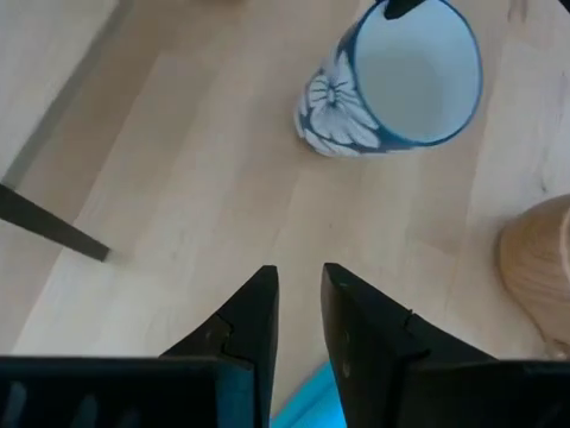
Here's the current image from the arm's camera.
depth from camera for point (434, 115)
I need it in centimetres. No need to be exact. Leave out the unit. Answer: 22
depth from camera for point (359, 300)
I need it in centimetres. No need to be exact. Leave out the unit. Answer: 8
depth from camera for point (533, 287)
I need it in centimetres. No need to be exact. Leave out the unit. Answer: 28
depth from camera for point (39, 322)
I need it in centimetres. No need to be exact. Leave out the unit. Answer: 24
depth from camera for point (177, 231)
I need it in centimetres. No need to be exact. Leave out the unit. Answer: 27
depth from camera for point (532, 161)
I need it in centimetres. No need to be exact. Leave out the unit. Answer: 36
Compute the depth of point (469, 212) in camera coordinates. I need it in centimetres. No need to be exact. Leave out the unit. Answer: 33
